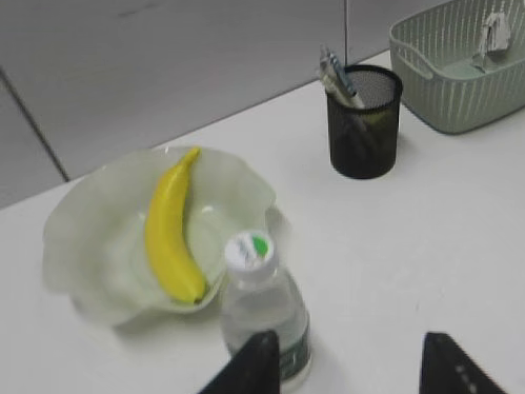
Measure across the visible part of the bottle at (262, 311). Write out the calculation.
Physical size ≈ 5.8 cm
Edges: (221, 314), (305, 309)
Size in pixels = √((305 − 221)² + (314 − 309)²) = 84 px
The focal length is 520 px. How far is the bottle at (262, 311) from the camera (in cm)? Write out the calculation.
Depth = focal length × physical size / size in pixels = 520 × 5.8 / 84 = 35.9 cm
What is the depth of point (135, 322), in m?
0.476
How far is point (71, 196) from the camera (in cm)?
50.5
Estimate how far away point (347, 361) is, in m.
0.447
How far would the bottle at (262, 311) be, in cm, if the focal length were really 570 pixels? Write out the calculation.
Depth = focal length × physical size / size in pixels = 570 × 5.8 / 84 = 39.4 cm
